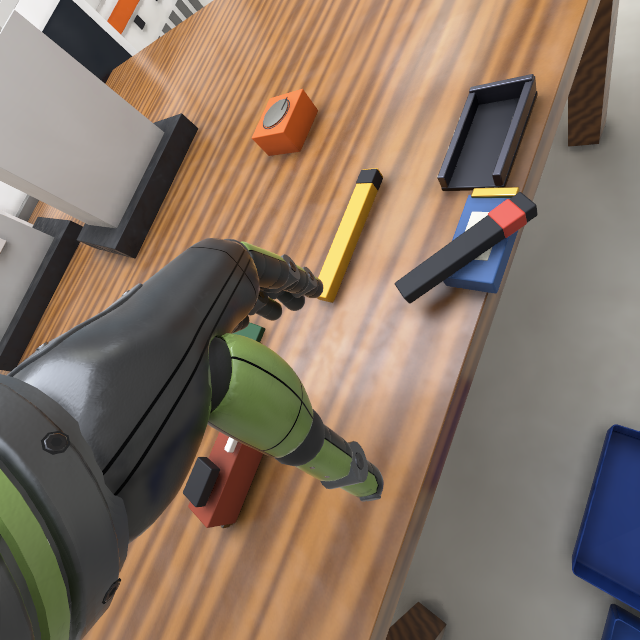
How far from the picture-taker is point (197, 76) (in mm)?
1191

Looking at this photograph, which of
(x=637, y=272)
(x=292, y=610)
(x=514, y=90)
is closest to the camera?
(x=292, y=610)

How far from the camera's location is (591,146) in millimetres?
1194

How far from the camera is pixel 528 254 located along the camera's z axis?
1.195 meters

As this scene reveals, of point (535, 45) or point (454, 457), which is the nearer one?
point (535, 45)

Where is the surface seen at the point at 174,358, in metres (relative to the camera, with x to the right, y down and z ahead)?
(-0.035, 0.009, 0.081)

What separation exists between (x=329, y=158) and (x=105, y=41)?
2.368 meters

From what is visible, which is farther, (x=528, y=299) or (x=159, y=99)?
(x=159, y=99)

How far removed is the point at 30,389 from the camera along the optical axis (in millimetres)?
64

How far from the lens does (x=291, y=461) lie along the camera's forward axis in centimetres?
12.1

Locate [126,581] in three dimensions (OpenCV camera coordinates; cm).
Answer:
(-32.4, 43.8, 57.0)

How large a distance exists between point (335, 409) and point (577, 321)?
3.226 feet

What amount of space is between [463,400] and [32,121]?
108.3cm

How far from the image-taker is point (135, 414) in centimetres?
7.0

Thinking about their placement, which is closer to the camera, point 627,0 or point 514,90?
point 514,90

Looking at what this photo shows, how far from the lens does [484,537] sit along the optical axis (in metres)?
1.005

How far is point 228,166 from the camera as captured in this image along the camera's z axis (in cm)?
84.6

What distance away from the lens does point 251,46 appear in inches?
39.75

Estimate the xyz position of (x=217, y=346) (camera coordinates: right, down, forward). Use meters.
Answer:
(-0.030, 0.008, 0.098)

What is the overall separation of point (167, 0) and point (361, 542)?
15.008ft

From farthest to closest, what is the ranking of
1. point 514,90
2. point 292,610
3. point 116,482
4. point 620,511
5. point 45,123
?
point 620,511
point 45,123
point 514,90
point 292,610
point 116,482

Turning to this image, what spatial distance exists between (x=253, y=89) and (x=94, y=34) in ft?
6.277

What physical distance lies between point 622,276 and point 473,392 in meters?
0.556
